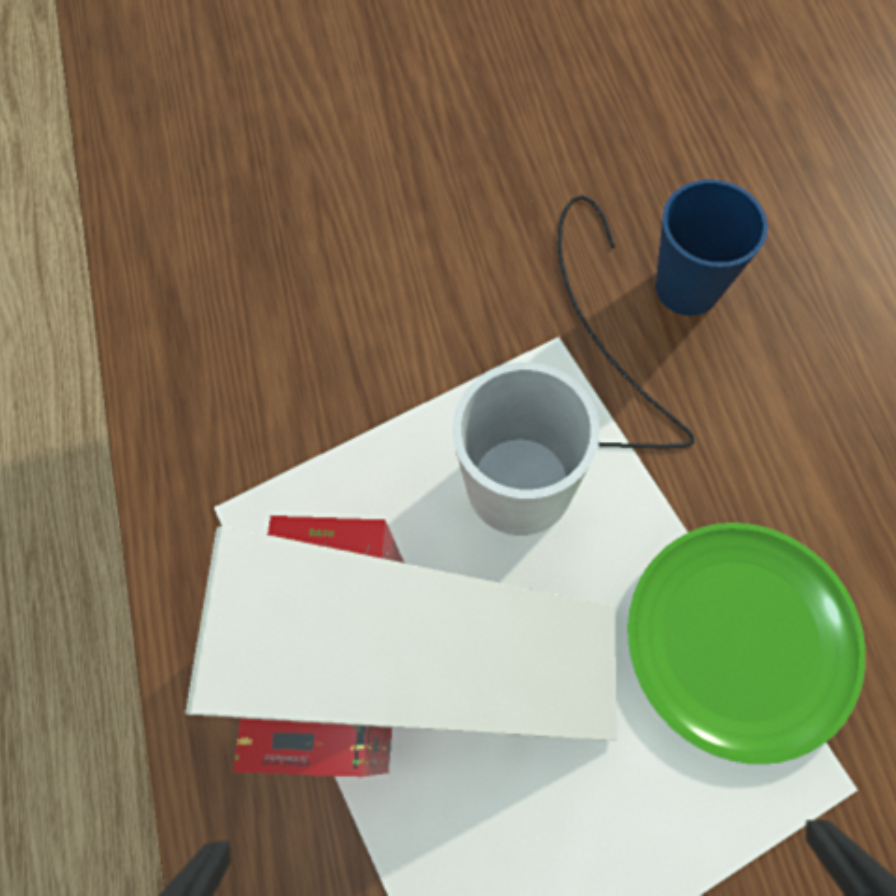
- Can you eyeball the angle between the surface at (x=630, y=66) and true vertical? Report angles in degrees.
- Roughly 90 degrees.
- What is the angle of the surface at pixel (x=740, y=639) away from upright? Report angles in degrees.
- Roughly 90 degrees.
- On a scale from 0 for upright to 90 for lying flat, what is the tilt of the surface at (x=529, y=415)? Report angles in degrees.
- Roughly 3 degrees.
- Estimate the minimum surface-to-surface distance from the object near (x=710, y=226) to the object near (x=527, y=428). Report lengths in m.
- Roughly 0.13 m.
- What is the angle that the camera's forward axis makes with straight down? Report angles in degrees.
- Roughly 21 degrees.
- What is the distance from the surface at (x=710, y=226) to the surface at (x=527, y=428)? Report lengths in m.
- Roughly 0.20 m.
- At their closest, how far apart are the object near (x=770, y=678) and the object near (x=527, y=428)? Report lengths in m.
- Roughly 0.06 m.
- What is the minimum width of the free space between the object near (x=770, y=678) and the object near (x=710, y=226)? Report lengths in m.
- Roughly 0.16 m.
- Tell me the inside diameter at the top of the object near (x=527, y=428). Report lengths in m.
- Roughly 0.07 m.
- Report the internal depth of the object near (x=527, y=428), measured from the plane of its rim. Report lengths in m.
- Roughly 0.10 m.
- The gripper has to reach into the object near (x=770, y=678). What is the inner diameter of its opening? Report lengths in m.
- Roughly 0.14 m.
